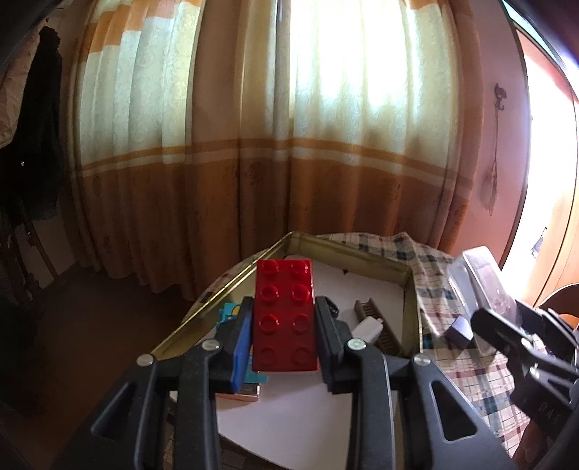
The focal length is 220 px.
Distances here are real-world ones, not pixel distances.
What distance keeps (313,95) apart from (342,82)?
108 mm

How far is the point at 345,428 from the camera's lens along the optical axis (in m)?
0.131

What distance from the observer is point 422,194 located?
60.9cm

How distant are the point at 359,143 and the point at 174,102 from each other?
0.651m

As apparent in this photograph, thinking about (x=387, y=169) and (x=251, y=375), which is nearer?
(x=251, y=375)

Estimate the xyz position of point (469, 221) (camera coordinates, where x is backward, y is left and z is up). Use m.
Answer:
(-0.679, -0.786, 0.111)

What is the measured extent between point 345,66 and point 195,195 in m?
0.623

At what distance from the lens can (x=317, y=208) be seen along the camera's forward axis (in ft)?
2.356

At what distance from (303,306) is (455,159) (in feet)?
2.341

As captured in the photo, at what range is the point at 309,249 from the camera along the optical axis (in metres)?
0.348

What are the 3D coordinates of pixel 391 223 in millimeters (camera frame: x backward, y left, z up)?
(-663, -356, 79)

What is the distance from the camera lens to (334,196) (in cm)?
67.4

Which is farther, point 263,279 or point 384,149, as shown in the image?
point 384,149

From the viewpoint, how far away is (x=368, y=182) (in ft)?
2.083

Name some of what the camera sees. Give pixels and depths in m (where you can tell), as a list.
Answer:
- red studded brick (285, 318): 0.103 m
- clear box (485, 278)
- teal block (229, 313)
- gold-rimmed tray (409, 289): 0.257 m

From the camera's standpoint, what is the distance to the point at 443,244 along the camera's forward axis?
0.615m

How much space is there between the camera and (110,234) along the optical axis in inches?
36.53

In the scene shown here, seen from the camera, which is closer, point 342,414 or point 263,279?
point 263,279
